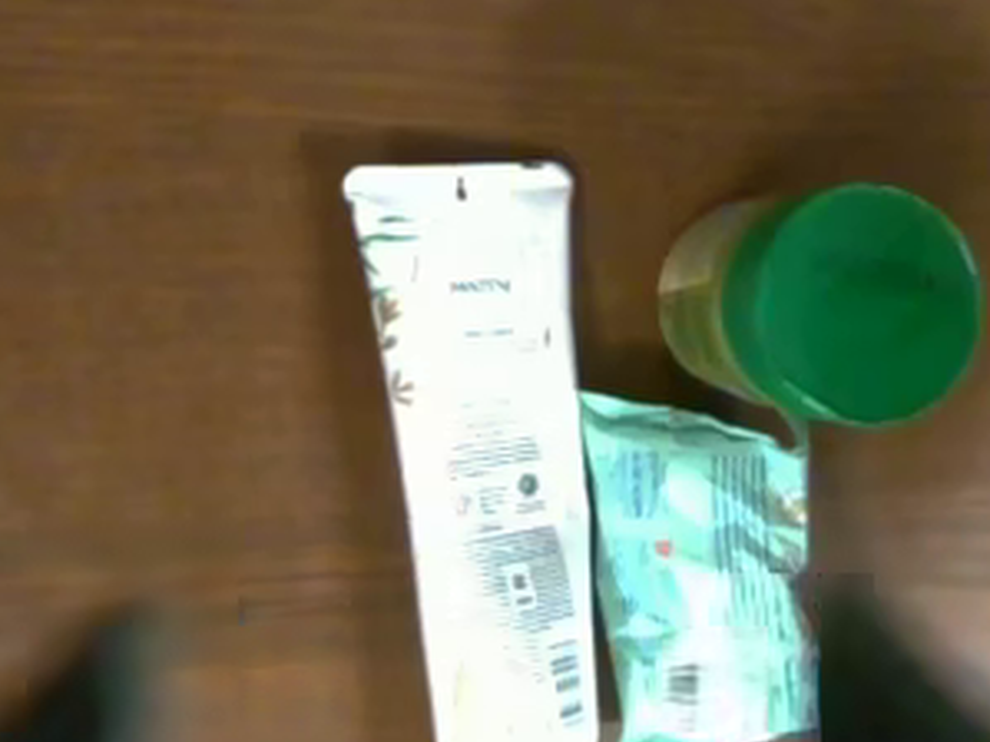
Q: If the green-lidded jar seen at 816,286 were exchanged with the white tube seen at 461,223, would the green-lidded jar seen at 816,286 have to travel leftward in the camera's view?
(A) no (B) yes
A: B
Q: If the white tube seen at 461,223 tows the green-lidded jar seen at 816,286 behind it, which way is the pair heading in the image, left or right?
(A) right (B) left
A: B
